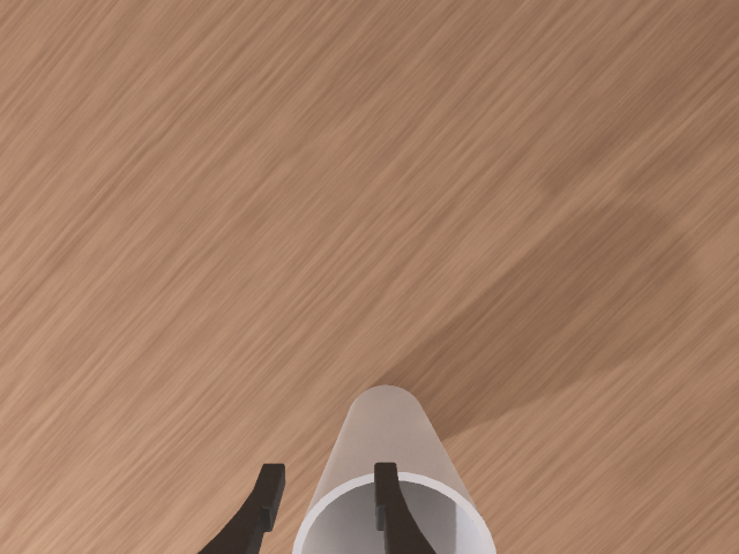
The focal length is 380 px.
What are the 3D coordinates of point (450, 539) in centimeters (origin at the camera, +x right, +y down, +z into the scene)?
(3.4, 10.9, 15.7)

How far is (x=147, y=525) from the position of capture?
0.241 metres

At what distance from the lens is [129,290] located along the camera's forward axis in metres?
0.230

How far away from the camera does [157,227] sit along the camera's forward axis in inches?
8.91

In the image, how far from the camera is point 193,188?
224 mm

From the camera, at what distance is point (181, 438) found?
0.774 feet

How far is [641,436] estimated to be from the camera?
0.755 ft

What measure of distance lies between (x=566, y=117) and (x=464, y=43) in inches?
2.83

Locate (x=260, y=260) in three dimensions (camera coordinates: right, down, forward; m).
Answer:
(-0.065, -0.010, 0.227)

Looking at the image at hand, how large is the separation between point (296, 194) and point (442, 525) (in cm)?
18.5

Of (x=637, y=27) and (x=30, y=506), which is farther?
(x=30, y=506)

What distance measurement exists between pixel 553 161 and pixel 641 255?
76mm

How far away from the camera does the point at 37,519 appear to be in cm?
24.2

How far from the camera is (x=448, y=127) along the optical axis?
219mm

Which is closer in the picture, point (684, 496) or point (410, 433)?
point (410, 433)

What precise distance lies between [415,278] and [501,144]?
92 millimetres
